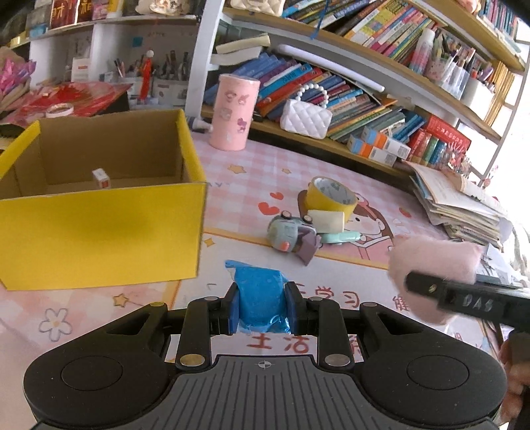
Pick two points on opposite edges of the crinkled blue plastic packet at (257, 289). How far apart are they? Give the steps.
True span: about 3.5 cm
Endpoints: (256, 266), (260, 332)
Apparent span = sqrt((260 - 256)^2 + (332 - 266)^2) = 66 px
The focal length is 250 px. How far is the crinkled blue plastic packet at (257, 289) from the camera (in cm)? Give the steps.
Depth = focal length * true span / apparent span = 250 * 3.5 / 66 = 13.3 cm
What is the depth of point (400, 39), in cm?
44.4
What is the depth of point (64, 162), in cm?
27.1
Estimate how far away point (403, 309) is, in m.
0.287
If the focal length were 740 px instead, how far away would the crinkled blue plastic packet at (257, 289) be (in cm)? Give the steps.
Depth = focal length * true span / apparent span = 740 * 3.5 / 66 = 39.2 cm
